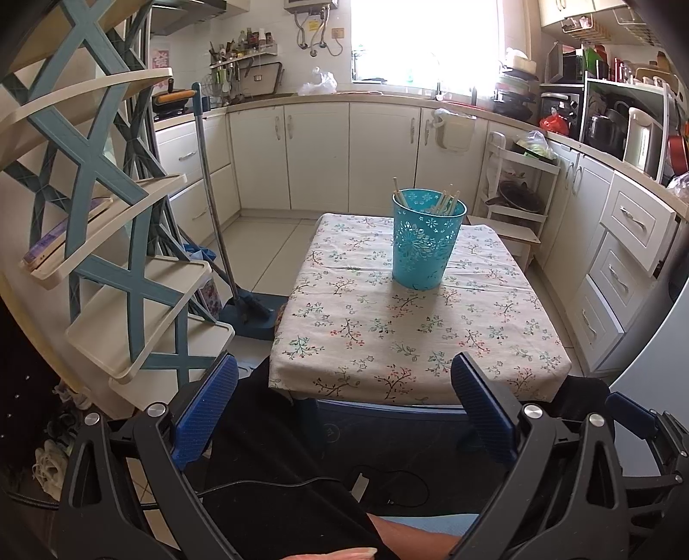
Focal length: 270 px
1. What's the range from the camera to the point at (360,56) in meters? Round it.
1.4
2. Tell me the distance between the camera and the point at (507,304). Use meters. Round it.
0.5
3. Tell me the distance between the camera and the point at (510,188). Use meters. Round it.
1.2
